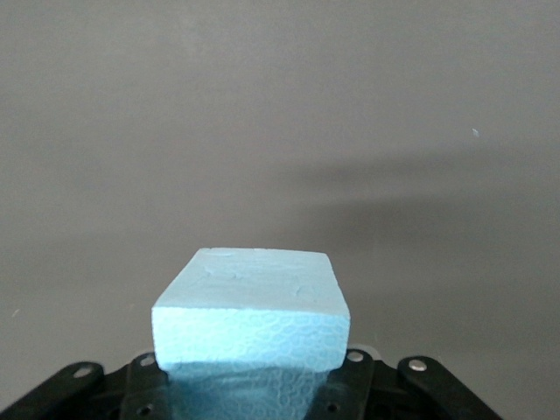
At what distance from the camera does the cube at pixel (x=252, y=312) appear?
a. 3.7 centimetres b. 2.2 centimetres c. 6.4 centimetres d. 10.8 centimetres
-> d.
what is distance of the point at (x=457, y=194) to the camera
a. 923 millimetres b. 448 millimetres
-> b.
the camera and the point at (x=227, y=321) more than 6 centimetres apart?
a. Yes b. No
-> a.
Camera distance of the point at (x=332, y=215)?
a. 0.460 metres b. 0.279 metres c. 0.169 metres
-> a.
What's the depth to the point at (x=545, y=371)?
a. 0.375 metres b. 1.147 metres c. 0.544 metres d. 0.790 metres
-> c.
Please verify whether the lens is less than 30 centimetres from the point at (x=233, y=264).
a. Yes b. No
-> a.
